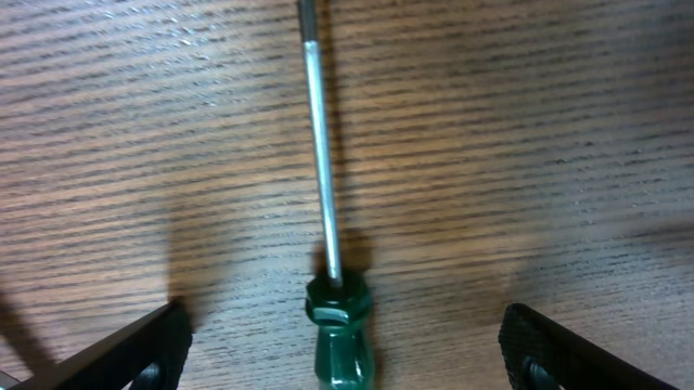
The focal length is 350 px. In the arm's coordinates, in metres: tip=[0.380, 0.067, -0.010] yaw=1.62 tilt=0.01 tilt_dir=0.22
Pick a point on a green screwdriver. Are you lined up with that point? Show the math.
Green screwdriver: at (338, 297)
Where the gripper would land: (344, 320)
Error right in the picture ~ -0.001 m
Error up in the picture ~ 0.017 m
Picture right, in the arm's axes = (cos(yaw), sin(yaw)) = (cos(1.62), sin(1.62)) = (-0.049, 0.999)
Picture up, in the arm's axes = (-sin(yaw), cos(yaw)) = (-0.999, -0.049)
Move = error right * picture right + error up * picture up = -0.001 * (-0.049, 0.999) + 0.017 * (-0.999, -0.049) = (-0.017, -0.002) m
Goal = tip + move = (0.380, 0.067) + (-0.017, -0.002) = (0.363, 0.065) m
Distance to move = sqrt((-0.017)**2 + (-0.002)**2) = 0.017 m
Lined up (within 0.02 m)? 0.017 < 0.02, so yes
